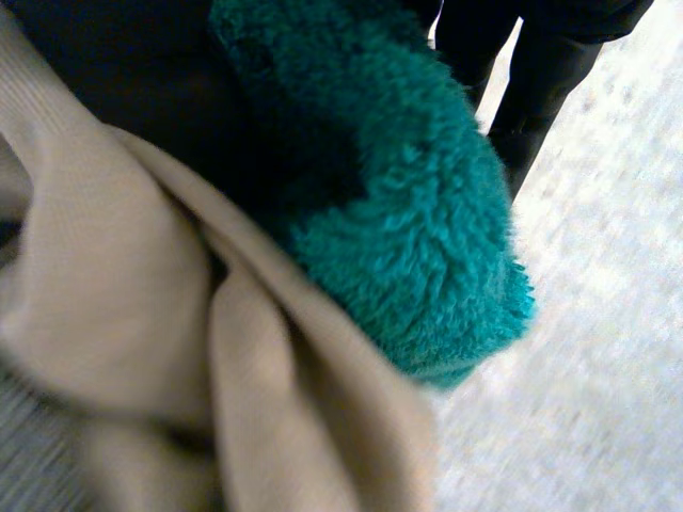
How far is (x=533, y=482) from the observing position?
48.7 cm

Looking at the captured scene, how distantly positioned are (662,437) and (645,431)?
21mm

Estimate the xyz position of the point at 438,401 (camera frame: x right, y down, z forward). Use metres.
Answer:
(0.117, 0.175, 0.491)

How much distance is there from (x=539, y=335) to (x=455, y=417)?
0.457 ft

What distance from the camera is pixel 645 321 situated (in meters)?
0.497

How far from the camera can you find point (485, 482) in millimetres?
487

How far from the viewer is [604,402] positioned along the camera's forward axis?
49.2 centimetres

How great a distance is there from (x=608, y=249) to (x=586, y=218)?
0.046 metres

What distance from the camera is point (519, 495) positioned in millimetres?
486

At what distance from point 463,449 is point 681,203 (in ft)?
1.303

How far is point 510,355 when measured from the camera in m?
0.495

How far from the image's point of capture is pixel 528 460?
1.602 feet

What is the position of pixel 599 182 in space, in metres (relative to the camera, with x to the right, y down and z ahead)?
(0.318, -0.085, 0.507)

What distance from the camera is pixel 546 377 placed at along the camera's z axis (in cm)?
49.4

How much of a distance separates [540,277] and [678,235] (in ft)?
0.580

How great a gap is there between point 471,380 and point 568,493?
17.3cm

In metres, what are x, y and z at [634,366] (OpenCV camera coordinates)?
(0.352, 0.135, 0.494)

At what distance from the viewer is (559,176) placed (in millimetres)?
508
